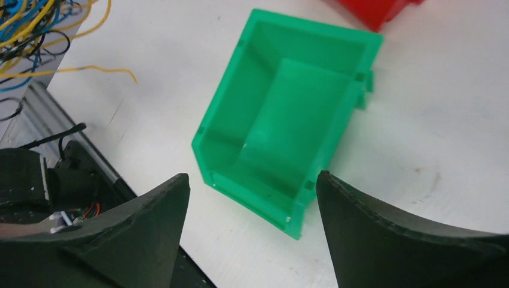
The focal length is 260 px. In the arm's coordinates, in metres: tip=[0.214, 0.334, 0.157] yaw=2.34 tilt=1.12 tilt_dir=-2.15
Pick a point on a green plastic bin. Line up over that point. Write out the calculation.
Green plastic bin: at (298, 80)
Where the gripper would land: (308, 185)
Gap right in the image ≈ -0.005 m
Gap up in the image ≈ 0.117 m
Image right, in the arm's axes = (cos(yaw), sin(yaw)) = (cos(2.34), sin(2.34)) = (-0.696, 0.718)
Image up, in the arm's axes = (-sin(yaw), cos(yaw)) = (-0.718, -0.696)
Move = gap right × image right + gap up × image up = -0.005 × (-0.696, 0.718) + 0.117 × (-0.718, -0.696) = (-0.081, -0.085) m
Goal = tip + move = (0.214, 0.334) + (-0.081, -0.085) = (0.133, 0.249) m
Length of the move = √((-0.081)² + (-0.085)²) = 0.117 m
Lined up before moving (within 0.02 m)? 0.117 ≥ 0.02, so no
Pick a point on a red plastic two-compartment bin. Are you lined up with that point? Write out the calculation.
Red plastic two-compartment bin: at (375, 12)
Where the gripper would land: (308, 185)
Gap right in the image ≈ 0.078 m
Gap up in the image ≈ 0.153 m
Image right, in the arm's axes = (cos(yaw), sin(yaw)) = (cos(2.34), sin(2.34)) = (-0.696, 0.718)
Image up, in the arm's axes = (-sin(yaw), cos(yaw)) = (-0.718, -0.696)
Move = gap right × image right + gap up × image up = 0.078 × (-0.696, 0.718) + 0.153 × (-0.718, -0.696) = (-0.164, -0.050) m
Goal = tip + move = (0.214, 0.334) + (-0.164, -0.050) = (0.050, 0.284) m
Length of the move = √((-0.164)² + (-0.050)²) = 0.171 m
Lined up (within 0.02 m)? 0.171 ≥ 0.02, so no
